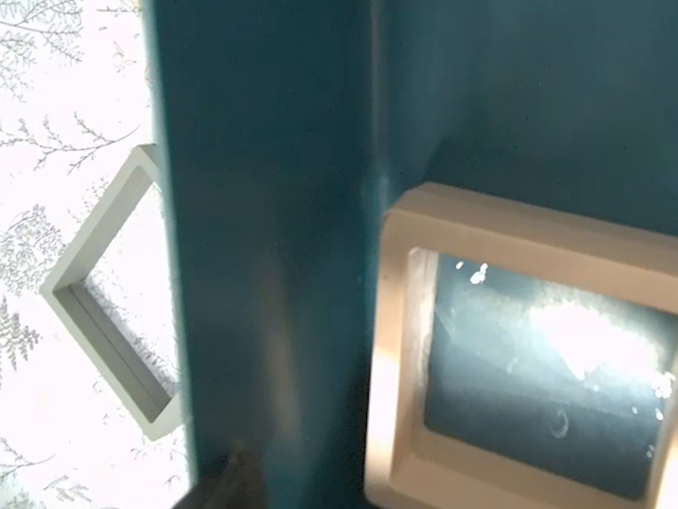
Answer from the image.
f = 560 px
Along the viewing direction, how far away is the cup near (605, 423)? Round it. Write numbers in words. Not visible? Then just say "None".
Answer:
None
So how far away from us is the pale pink-beige brooch box near (548, 402) in this picture? Round it. Write numbers in words. Not visible? Then just say "None".
Answer:
thirteen centimetres
How far does the spot at pixel (242, 129) lie from the point of view of this shot? Round it. Write numbers in words.
Answer:
ten centimetres
I need to know: is the spot at pixel (98, 264) over 100 centimetres from the camera?
Answer:
no
